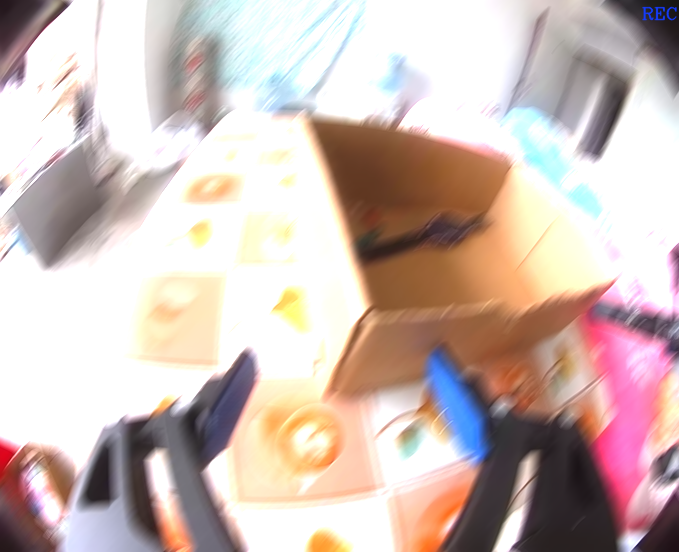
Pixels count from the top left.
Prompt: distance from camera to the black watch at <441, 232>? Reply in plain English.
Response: Measured from the camera, the black watch at <441, 232> is 0.289 m away.

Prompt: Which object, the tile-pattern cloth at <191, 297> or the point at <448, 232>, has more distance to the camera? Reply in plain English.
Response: Looking at the tile-pattern cloth at <191, 297> and the point at <448, 232>, the one further back is the point at <448, 232>.

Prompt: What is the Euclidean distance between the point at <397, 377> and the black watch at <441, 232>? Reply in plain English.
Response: The 3D distance between the point at <397, 377> and the black watch at <441, 232> comes to 0.202 m.

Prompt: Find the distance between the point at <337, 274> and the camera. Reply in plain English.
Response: From the lens, the point at <337, 274> is about 0.104 m away.

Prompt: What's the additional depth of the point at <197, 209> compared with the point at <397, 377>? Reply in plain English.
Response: The camera's distance to the point at <197, 209> is greater than its distance to the point at <397, 377> by 0.117 m.

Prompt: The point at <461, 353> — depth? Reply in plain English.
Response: Measured from the camera, the point at <461, 353> is 0.141 m away.

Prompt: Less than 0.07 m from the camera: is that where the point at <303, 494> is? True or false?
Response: false

